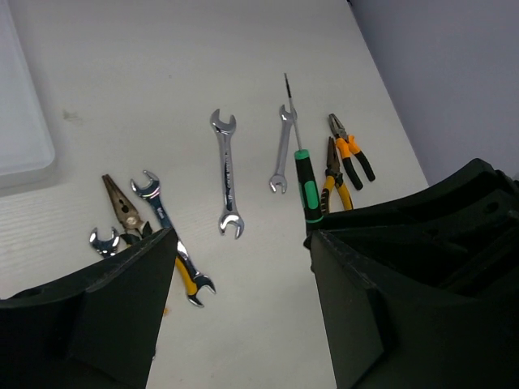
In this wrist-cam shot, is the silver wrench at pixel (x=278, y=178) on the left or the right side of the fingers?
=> Easy: right.
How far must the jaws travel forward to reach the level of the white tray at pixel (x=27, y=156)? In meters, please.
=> Close to 0.154 meters.
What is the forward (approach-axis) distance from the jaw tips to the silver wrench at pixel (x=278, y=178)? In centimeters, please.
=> Around 24.0 centimeters forward.
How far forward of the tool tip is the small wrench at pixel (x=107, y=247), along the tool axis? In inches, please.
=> 3.5 inches in the pointing direction.
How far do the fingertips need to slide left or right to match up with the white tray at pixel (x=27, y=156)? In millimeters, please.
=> Maybe 228 millimeters to the left.
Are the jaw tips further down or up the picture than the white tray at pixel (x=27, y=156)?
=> The jaw tips are further down in the picture.
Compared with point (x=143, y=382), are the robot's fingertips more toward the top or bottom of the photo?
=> The robot's fingertips are closer to the top edge than point (x=143, y=382).
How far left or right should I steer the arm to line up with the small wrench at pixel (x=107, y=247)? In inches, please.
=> About 6.0 inches to the left, I think.
